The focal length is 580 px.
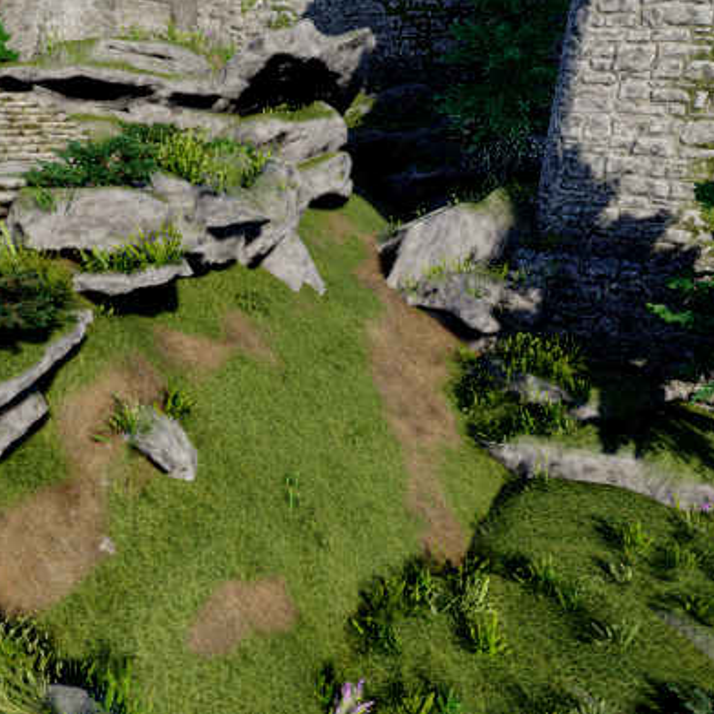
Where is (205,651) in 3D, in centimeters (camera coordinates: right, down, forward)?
(-193, 367, 717)

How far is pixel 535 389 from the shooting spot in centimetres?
1454

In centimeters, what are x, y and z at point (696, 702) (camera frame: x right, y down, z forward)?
(453, 470, 887)

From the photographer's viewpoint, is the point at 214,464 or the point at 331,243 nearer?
the point at 214,464

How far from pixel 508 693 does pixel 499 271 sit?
10.3 m

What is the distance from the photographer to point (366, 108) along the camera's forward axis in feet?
91.5

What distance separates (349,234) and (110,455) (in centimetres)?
1360

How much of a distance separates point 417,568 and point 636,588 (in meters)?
3.74

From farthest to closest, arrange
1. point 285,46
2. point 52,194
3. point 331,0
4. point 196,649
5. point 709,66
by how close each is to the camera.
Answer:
point 331,0, point 285,46, point 709,66, point 52,194, point 196,649

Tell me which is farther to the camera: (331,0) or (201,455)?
(331,0)

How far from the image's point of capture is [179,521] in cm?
814

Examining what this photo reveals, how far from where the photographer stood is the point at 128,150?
9169 mm

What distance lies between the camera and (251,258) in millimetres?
13211

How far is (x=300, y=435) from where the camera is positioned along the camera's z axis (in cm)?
1094

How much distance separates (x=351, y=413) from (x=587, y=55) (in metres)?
10.2

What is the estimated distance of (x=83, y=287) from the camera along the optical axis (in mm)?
8581

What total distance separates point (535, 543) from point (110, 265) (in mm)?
9297

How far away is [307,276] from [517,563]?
795 cm

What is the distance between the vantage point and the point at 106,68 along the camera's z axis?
1544cm

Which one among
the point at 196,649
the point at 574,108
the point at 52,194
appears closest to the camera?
the point at 196,649

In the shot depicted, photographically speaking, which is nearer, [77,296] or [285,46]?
[77,296]

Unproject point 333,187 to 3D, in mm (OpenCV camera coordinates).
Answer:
(-889, -5619, 19275)

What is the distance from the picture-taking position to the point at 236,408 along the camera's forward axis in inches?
401
